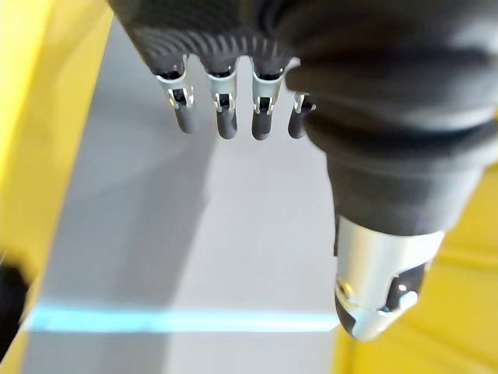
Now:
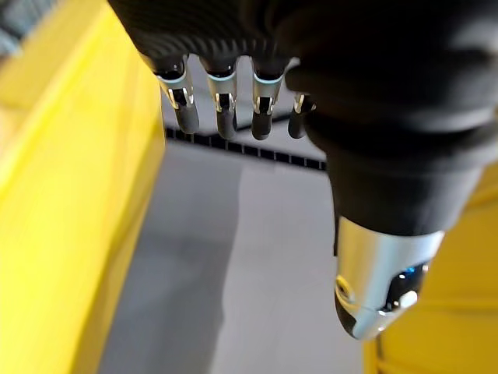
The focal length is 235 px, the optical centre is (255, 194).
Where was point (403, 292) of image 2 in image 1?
on the gripper
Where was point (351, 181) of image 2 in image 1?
on the gripper
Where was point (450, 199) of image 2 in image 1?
on the gripper
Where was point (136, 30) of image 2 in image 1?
on the gripper
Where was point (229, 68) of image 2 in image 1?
on the gripper
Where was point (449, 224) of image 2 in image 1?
on the gripper
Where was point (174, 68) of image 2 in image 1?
on the gripper
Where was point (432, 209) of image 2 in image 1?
on the gripper
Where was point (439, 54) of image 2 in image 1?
on the gripper
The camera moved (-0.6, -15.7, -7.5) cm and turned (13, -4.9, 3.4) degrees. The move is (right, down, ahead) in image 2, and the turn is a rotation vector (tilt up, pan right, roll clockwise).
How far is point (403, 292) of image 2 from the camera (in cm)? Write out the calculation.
Match in image 1: it moves with the camera, so can't triangulate
Depth by eye ≈ 7.1 cm
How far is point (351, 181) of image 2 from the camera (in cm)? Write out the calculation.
Match in image 1: it moves with the camera, so can't triangulate
Depth by eye ≈ 5.7 cm
